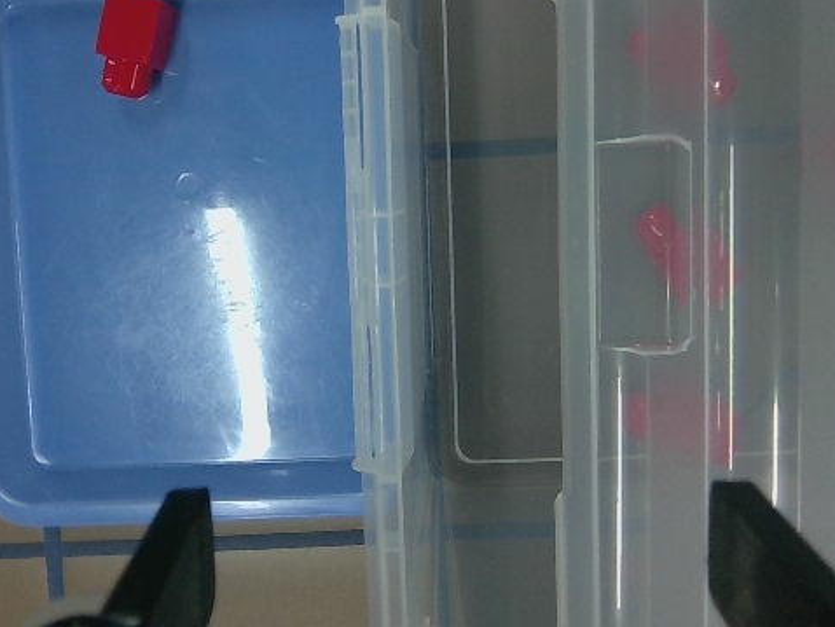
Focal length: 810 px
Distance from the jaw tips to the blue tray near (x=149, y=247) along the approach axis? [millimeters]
332
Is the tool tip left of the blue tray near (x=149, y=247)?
No.
